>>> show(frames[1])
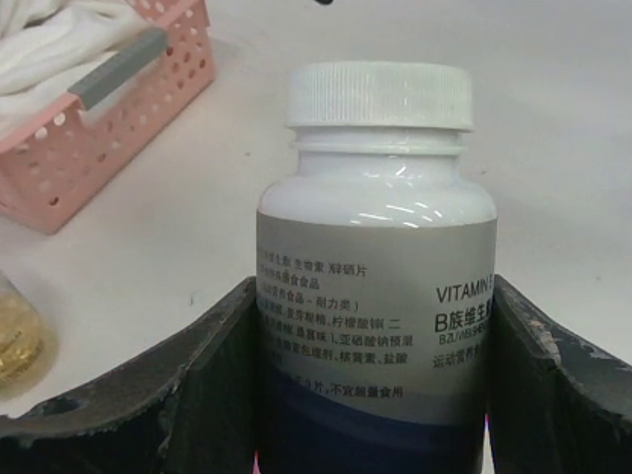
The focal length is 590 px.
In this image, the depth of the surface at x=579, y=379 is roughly 8.0 cm.
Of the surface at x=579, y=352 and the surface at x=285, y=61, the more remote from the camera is the surface at x=285, y=61.
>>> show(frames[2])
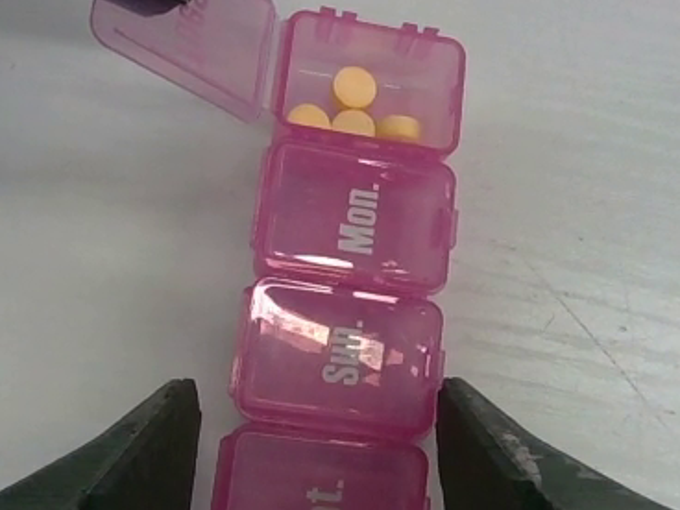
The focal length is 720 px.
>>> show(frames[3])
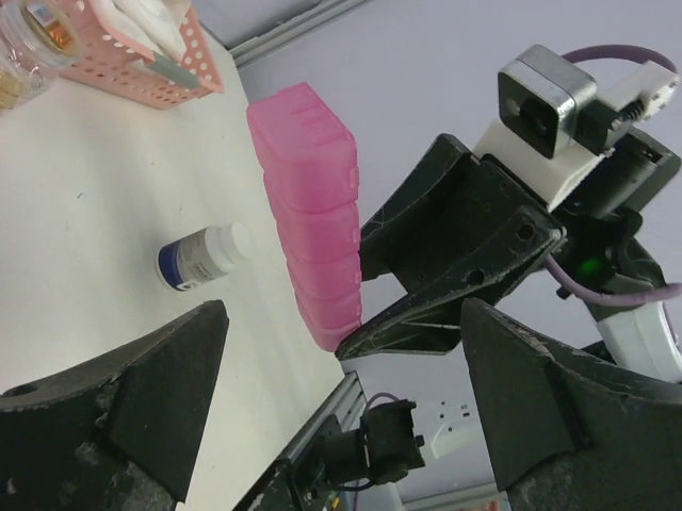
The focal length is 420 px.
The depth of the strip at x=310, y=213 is 14.1 cm.
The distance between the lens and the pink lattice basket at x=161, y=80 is 43.8 cm.
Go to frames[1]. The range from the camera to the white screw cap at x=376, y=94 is 10.2 cm.
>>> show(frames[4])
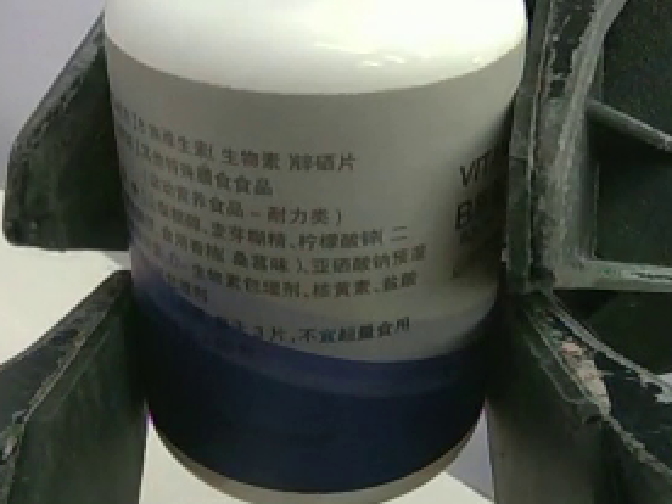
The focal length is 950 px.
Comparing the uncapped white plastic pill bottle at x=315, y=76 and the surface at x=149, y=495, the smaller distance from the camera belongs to the uncapped white plastic pill bottle at x=315, y=76.
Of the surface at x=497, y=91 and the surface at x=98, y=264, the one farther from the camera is the surface at x=98, y=264.
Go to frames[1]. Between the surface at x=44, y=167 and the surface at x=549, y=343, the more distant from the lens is the surface at x=44, y=167.
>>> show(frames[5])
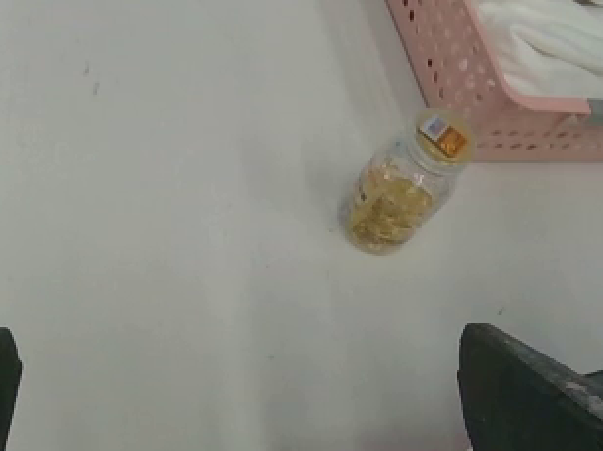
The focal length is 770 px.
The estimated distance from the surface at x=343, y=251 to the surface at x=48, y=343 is 19.0 cm.
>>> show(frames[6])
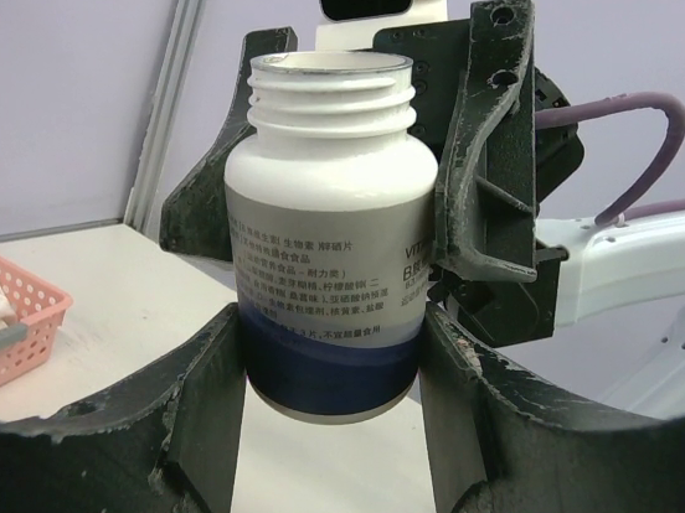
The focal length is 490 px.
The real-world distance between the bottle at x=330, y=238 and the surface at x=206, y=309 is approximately 67.0 cm.
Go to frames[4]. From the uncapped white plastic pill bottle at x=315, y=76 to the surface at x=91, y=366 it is 4.1 cm.
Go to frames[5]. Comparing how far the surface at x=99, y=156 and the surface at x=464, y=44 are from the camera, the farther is the surface at x=464, y=44.
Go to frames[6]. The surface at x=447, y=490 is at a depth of 10.5 cm.
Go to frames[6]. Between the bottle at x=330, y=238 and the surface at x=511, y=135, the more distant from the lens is the surface at x=511, y=135.
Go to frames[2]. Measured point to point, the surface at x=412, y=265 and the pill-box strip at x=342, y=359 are 2.3 cm apart.
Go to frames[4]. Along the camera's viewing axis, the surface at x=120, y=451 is 11.8 cm out.
